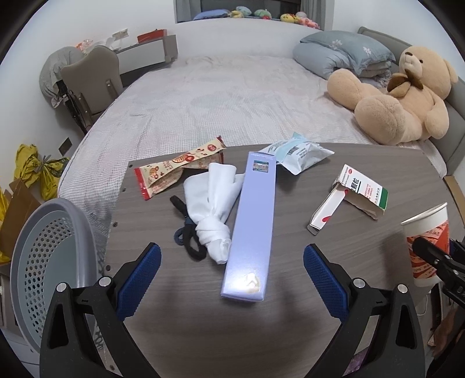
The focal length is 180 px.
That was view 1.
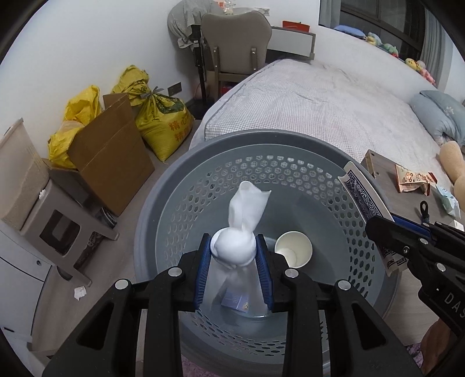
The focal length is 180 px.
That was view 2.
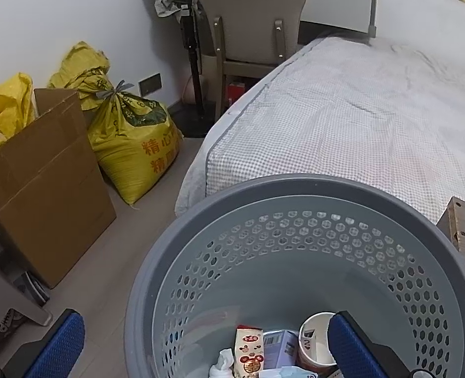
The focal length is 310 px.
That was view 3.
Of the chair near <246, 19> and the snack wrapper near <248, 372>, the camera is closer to the snack wrapper.
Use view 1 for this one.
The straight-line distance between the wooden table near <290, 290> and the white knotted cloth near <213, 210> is 11.3 centimeters.
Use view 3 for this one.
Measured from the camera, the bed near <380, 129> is 60.4 centimeters away.
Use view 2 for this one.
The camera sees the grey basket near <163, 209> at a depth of 16.7 centimeters.
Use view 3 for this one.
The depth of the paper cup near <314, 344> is 32.6 centimeters.
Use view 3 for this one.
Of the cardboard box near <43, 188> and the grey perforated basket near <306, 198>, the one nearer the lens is the grey perforated basket.
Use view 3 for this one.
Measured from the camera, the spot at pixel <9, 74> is 79.0 centimeters away.
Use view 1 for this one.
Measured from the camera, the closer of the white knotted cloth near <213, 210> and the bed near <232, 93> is the white knotted cloth.
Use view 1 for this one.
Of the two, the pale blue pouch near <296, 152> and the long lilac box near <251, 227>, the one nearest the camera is the long lilac box.
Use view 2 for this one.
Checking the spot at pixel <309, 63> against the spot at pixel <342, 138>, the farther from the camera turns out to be the spot at pixel <309, 63>.
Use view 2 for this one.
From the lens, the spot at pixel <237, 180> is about 25.9 centimeters away.
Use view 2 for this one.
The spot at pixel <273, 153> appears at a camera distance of 23.3 centimeters.
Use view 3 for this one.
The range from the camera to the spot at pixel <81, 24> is 99.5 centimeters.
